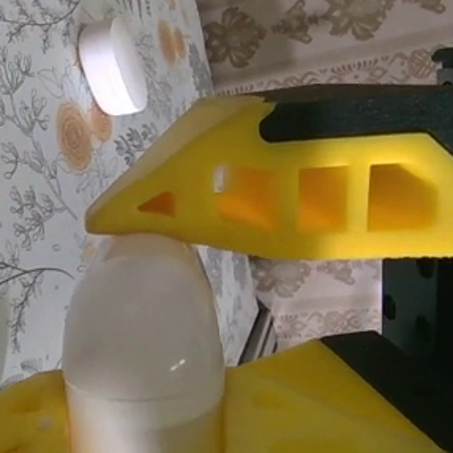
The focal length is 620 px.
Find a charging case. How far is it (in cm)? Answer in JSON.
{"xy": [141, 401], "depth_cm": 7.2}
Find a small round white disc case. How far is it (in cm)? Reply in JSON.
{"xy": [112, 63], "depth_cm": 35.7}
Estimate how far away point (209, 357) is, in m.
0.08
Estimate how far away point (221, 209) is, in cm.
10.6
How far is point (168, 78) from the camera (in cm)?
52.0
